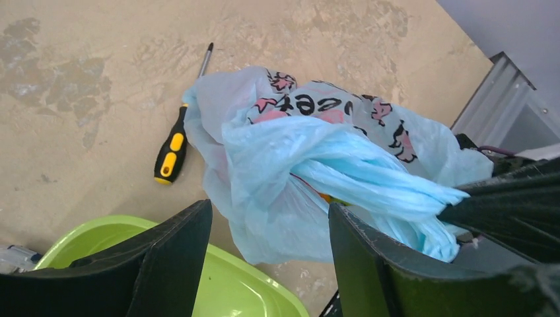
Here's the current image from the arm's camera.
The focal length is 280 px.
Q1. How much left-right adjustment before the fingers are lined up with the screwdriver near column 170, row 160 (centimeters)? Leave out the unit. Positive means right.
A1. -12.8

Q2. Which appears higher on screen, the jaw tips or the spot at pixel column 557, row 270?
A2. the jaw tips

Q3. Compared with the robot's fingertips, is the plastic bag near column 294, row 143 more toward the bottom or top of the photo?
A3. top

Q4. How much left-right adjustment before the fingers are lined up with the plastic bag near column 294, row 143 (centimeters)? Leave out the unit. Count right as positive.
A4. 1.4

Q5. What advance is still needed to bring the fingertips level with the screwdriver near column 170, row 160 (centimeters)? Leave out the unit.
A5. 14.5

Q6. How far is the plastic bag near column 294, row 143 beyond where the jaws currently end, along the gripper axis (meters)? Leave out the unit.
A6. 0.039

